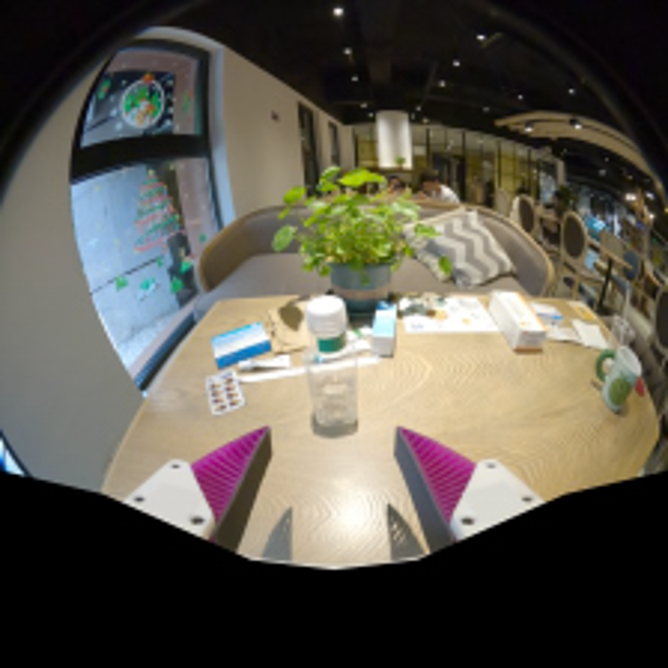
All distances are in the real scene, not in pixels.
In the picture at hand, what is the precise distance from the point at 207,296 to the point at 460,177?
615.4cm

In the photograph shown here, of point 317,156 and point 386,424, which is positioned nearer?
point 386,424

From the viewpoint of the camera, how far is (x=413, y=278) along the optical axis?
3.866ft

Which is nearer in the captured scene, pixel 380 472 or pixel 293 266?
pixel 380 472

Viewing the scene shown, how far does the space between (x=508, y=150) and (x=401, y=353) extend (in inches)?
273.71

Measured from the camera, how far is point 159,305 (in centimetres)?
107.6

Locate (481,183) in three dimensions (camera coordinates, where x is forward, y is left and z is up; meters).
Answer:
(4.643, -3.476, 3.539)

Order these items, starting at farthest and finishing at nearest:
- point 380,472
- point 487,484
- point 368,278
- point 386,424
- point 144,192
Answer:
point 144,192, point 368,278, point 386,424, point 380,472, point 487,484

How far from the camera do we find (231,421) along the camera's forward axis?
0.332m

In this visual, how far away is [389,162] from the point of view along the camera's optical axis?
4.147m

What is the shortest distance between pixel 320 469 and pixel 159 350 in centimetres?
110.1

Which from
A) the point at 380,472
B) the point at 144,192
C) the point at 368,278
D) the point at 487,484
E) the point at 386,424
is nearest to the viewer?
the point at 487,484

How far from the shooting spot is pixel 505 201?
278.3cm

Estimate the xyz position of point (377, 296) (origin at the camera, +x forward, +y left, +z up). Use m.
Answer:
(0.501, -0.083, 0.071)

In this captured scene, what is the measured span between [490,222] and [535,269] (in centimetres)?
41.0

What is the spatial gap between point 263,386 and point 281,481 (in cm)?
16.6

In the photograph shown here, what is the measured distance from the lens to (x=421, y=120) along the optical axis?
4075 millimetres

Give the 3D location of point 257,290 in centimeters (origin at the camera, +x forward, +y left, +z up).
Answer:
(108.0, 32.9, 18.3)

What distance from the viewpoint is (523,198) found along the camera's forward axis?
2.007m

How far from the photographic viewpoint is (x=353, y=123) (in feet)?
15.005

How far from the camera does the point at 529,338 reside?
0.381m

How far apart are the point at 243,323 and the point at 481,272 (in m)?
1.106

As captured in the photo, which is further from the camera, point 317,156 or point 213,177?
point 317,156
